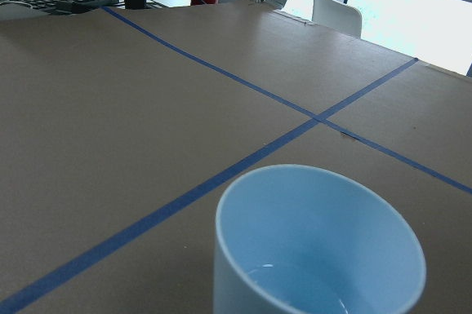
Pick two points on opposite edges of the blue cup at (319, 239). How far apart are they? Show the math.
Real span ≈ 7.9 cm
Edge pixels: (215, 239), (417, 239)
Apparent span = 417 - 215 = 202 px
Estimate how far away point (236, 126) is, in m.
0.36
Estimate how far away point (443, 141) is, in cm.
42.6
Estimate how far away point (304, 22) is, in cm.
80.8
